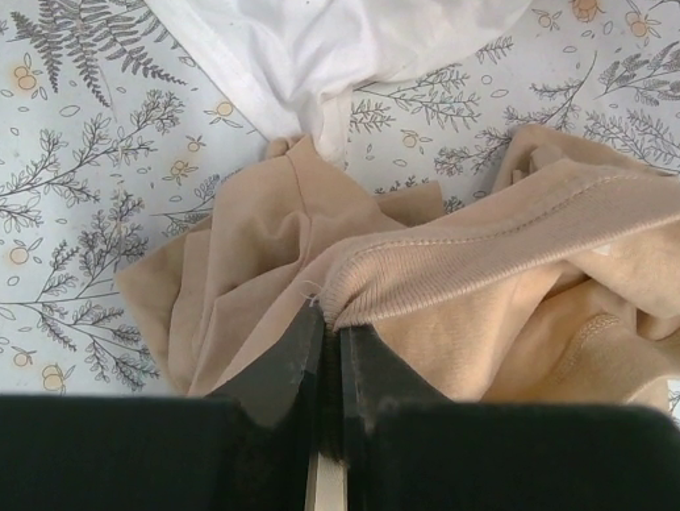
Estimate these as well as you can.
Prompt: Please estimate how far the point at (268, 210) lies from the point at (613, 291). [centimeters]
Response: 14.8 cm

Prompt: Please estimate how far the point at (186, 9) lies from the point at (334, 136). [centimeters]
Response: 11.1 cm

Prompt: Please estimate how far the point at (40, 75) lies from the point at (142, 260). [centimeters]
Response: 11.7 cm

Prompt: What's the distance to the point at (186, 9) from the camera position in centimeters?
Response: 28.1 cm

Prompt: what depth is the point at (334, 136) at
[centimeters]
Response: 27.4 cm

